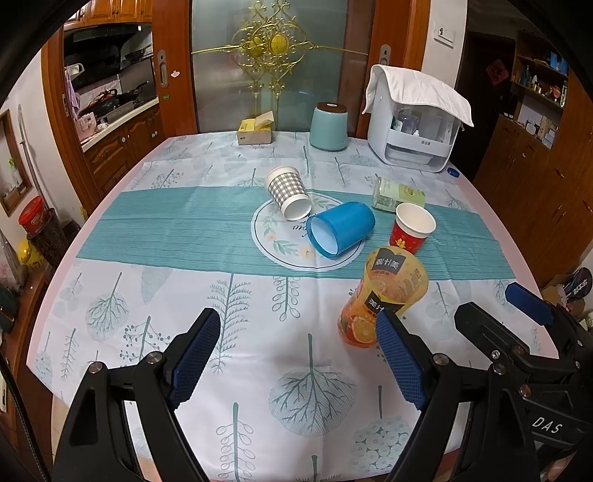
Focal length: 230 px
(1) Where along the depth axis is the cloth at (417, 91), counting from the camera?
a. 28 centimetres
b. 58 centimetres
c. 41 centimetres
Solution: c.
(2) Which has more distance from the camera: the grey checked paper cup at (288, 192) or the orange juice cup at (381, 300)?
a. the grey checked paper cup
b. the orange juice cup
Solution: a.
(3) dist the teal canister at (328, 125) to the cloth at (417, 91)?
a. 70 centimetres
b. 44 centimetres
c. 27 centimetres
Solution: c.
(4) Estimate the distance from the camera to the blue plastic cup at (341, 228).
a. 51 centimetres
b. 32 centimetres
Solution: b.
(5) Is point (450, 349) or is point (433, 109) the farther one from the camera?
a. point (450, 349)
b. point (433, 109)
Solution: b.
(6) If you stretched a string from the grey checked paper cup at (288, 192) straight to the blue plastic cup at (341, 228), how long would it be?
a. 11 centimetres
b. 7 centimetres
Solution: a.
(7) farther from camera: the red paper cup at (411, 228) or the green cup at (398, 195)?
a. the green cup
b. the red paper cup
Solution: a.
